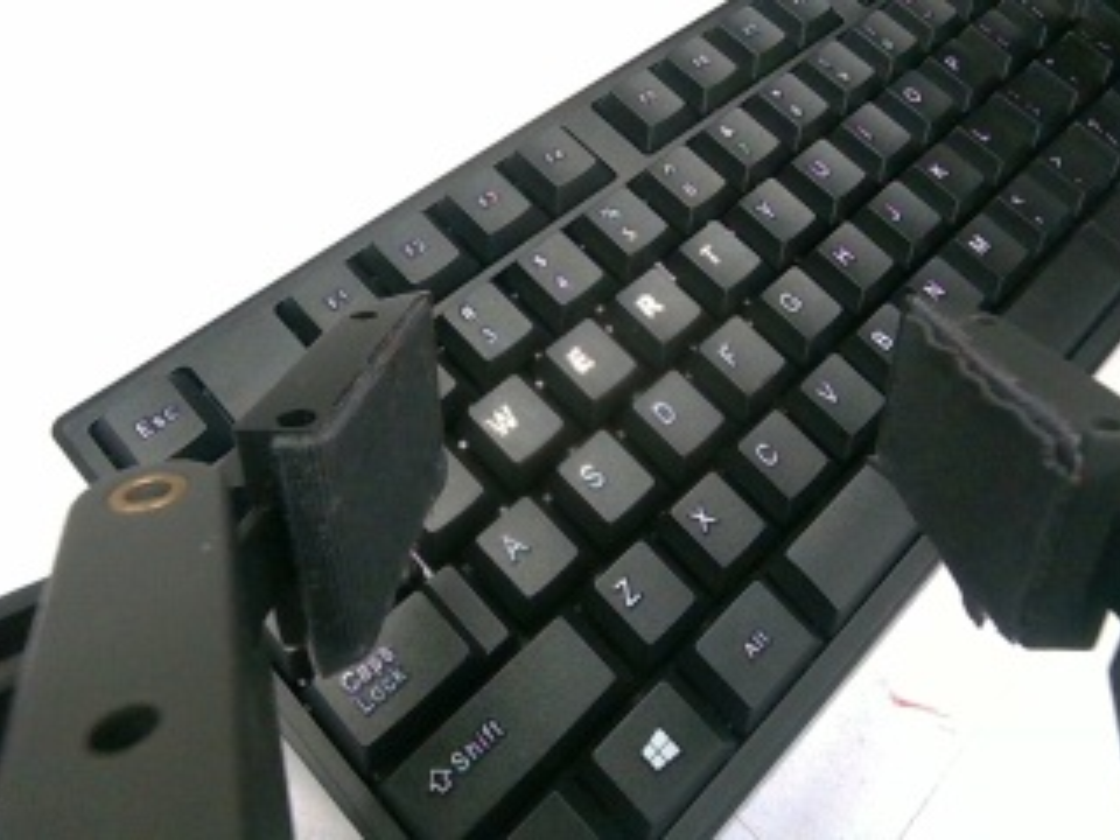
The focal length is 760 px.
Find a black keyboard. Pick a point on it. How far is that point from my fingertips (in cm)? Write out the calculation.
Where the fingertips would meet: at (646, 386), depth ≈ 10.8 cm
Black keyboard: at (845, 162), depth ≈ 17.4 cm
Ahead = object depth - fingertip depth = 17.4 - 10.8 = 6.6 cm
Right of the fingertips ≈ 4.8 cm
Down from the fingertips ≈ -5.4 cm
Straight-line distance = √(ahead² + right² + down²) = √(6.6² + 4.8² + (-5.4)²) = 9.8 cm
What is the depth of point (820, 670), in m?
0.132
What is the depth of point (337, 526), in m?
0.078
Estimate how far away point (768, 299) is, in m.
0.156
